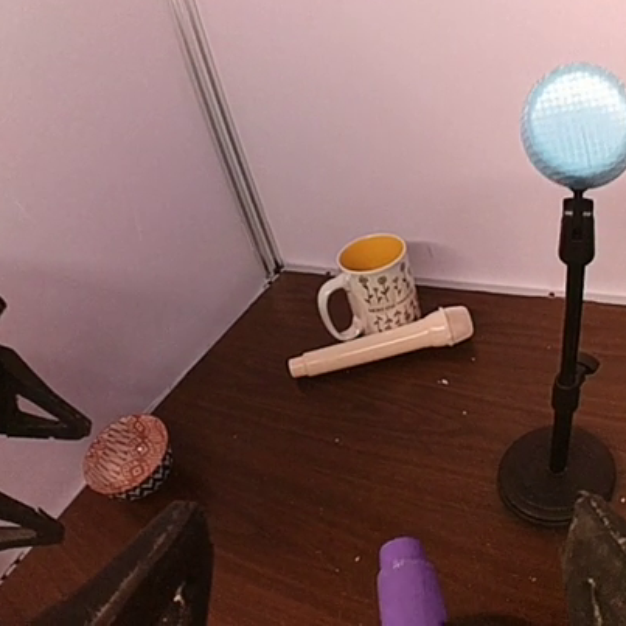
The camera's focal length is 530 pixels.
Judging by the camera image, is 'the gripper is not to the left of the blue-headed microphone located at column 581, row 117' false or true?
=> false
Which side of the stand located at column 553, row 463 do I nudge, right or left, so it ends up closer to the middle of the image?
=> right
